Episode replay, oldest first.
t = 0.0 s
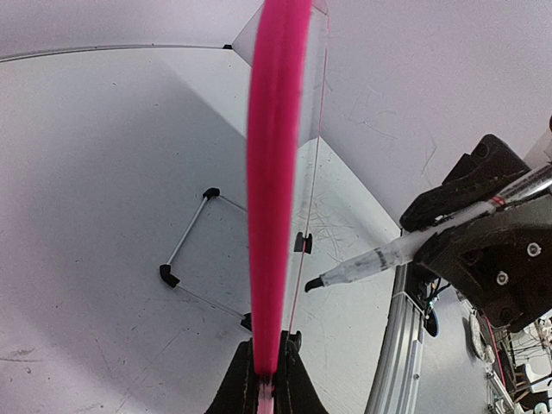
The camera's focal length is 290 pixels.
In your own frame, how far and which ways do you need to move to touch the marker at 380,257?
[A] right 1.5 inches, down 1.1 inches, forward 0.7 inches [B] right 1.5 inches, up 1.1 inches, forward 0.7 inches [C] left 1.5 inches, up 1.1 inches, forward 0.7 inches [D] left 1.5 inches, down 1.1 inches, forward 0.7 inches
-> B
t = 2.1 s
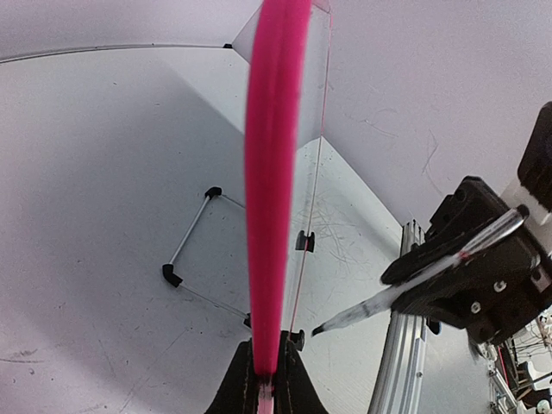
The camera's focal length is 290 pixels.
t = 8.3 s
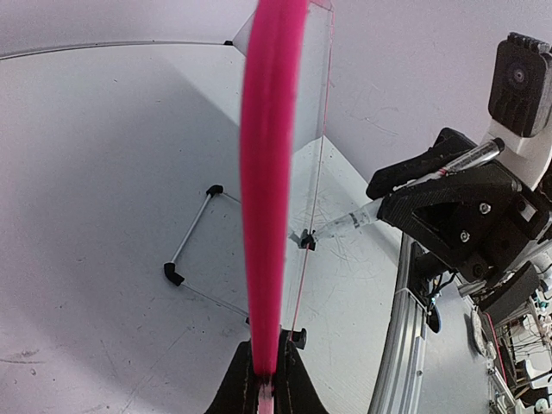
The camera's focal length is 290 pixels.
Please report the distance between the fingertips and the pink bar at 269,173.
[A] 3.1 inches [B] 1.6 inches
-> A
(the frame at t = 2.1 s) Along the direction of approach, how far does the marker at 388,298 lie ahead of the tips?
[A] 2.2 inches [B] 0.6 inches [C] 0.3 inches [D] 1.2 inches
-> D
